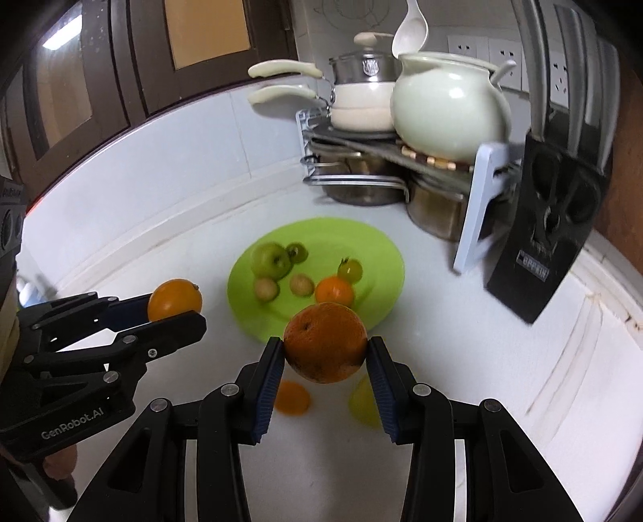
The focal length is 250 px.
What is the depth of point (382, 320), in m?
0.261
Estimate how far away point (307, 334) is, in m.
0.110
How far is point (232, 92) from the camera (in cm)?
35.6
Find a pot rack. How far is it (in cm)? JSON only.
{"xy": [483, 185], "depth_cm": 18.8}
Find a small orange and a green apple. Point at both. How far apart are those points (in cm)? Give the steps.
Small orange: at (177, 296), depth ≈ 12.1 cm
Green apple: at (271, 262), depth ≈ 29.2 cm
Gap in the image plane ≈ 3.4 cm
Depth gap = 29.2 − 12.1 = 17.1 cm
Total distance = √(gap in the image plane² + depth gap²) = √(3.4² + 17.1²) = 17.4 cm
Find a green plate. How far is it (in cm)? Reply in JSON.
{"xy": [331, 240], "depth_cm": 36.1}
